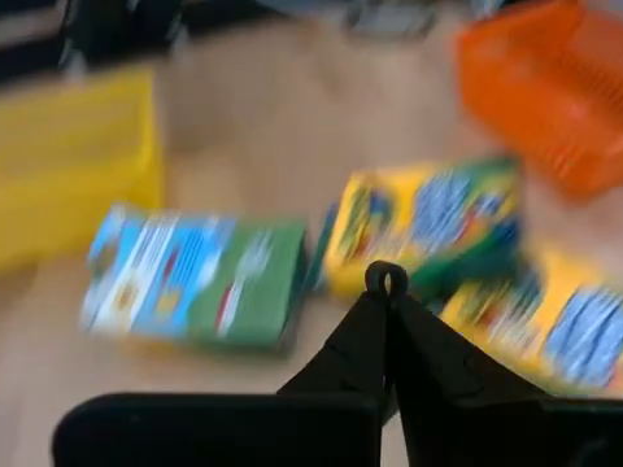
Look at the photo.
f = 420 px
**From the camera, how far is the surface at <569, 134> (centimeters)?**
23.5 cm.

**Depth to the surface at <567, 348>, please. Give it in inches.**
6.9 in.

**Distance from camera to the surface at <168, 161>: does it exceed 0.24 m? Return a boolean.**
True

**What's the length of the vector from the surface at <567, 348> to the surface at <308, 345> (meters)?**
0.123 m.

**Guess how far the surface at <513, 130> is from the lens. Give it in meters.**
0.283 m.

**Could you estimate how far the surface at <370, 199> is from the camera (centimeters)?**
23.8 cm.

